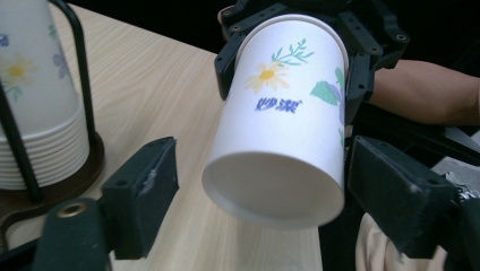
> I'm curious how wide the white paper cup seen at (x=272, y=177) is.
5.0cm
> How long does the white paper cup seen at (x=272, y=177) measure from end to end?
10.3cm
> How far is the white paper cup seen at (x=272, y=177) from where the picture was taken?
9.1cm
